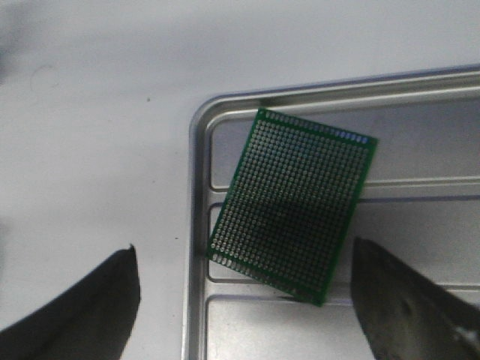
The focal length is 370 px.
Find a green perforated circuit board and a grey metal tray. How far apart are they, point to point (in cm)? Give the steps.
Green perforated circuit board: at (279, 232), depth ~ 17.7 cm
Grey metal tray: at (418, 206), depth ~ 16.5 cm
Gap across the image ~ 6.2 cm
Depth gap = 17.7 - 16.5 = 1.2 cm
Total distance = sqrt(gap across the image**2 + depth gap**2) = sqrt(6.2**2 + 1.2**2) = 6.3 cm
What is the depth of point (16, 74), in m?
0.24
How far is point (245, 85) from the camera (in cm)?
20.1
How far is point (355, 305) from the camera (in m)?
0.12
